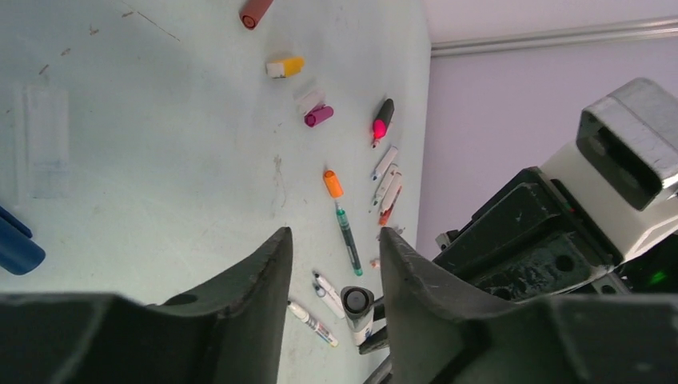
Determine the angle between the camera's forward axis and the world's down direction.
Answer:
66 degrees
